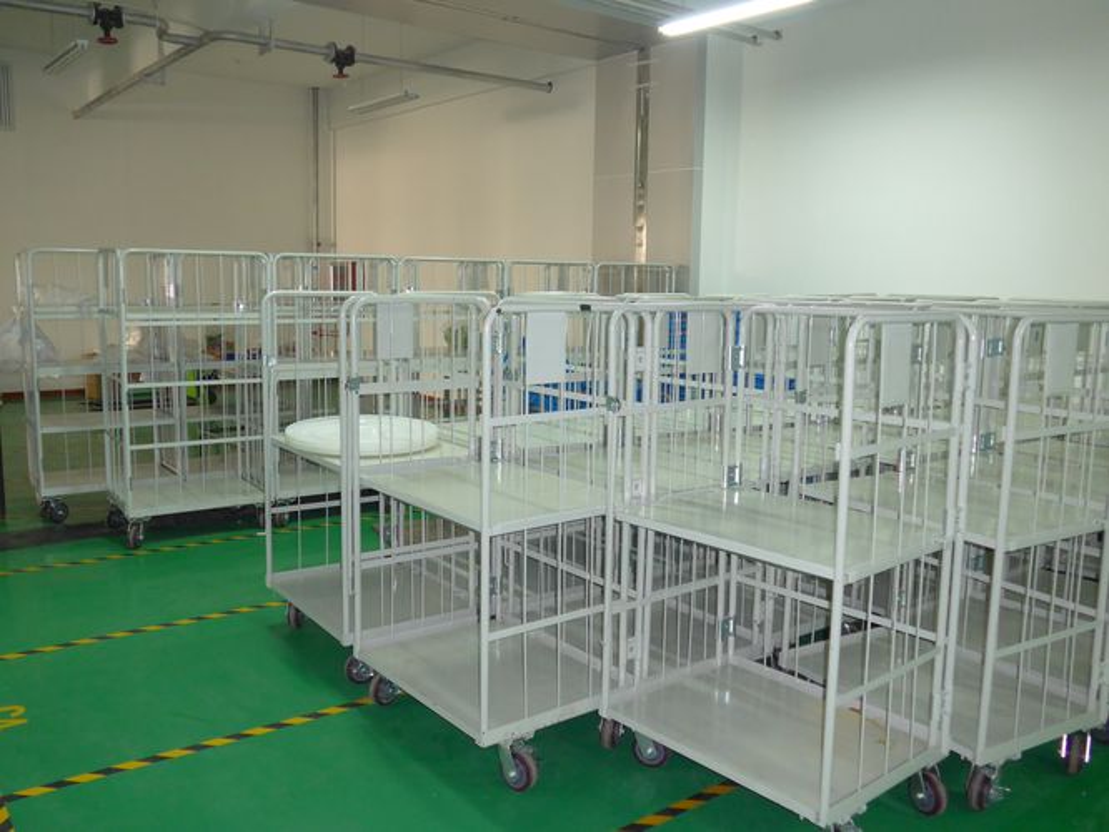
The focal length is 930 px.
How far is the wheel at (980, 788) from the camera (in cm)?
281.7
